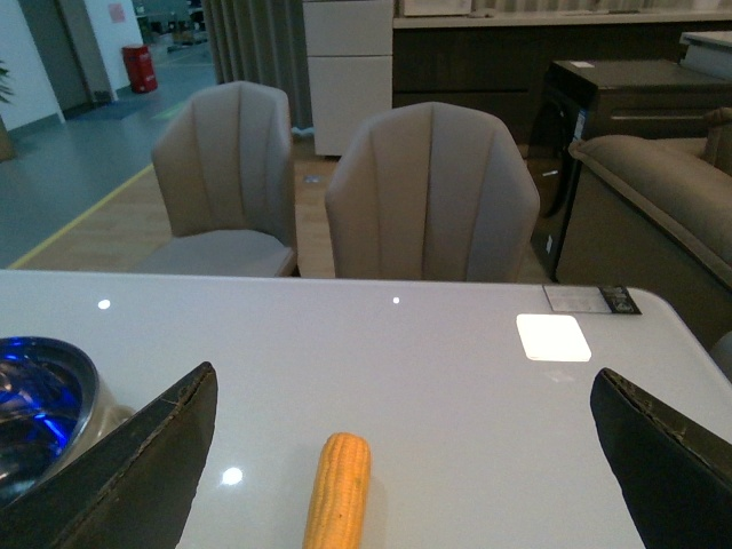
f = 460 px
(1) How far do the fingertips need to slide left or right to match up with the corn? No need to be exact.
Solution: left: 33 mm
(2) Give the along-axis distance from the fingertip plane to the corn. No need to be exact.
Solution: about 156 mm
(3) What vertical offset, in the gripper frame, lies between the corn and the gripper's approach axis? No need to be exact.
Solution: down: 287 mm
